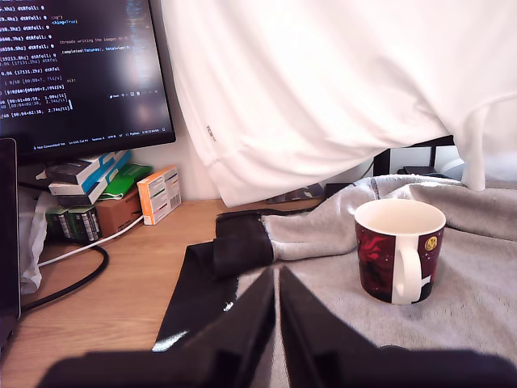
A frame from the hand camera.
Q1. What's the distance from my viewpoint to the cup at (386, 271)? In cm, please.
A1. 35.3 cm

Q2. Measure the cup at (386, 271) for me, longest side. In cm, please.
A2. 11.4 cm

